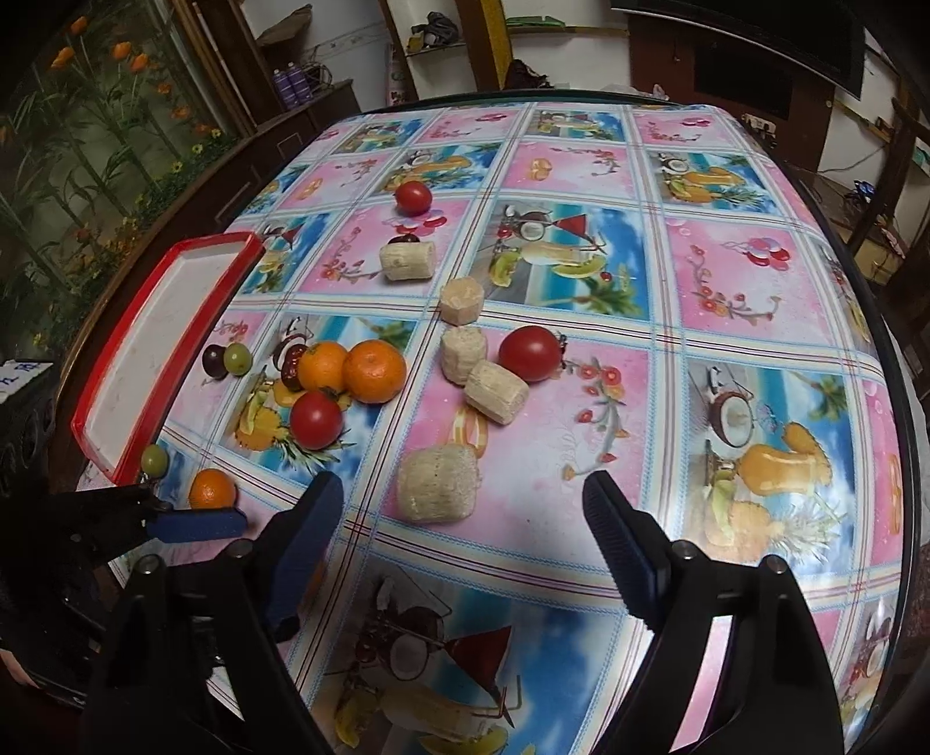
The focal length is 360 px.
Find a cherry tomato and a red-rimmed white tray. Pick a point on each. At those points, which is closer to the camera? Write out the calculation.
Cherry tomato: at (530, 352), depth ≈ 17.6 cm
Red-rimmed white tray: at (160, 334), depth ≈ 30.8 cm
Comparison: 17.6 < 30.8
Closer: cherry tomato
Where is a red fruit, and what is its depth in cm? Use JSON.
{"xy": [414, 197], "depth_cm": 28.2}
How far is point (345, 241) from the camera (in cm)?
30.5
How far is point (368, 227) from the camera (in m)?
0.308
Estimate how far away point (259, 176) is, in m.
1.083
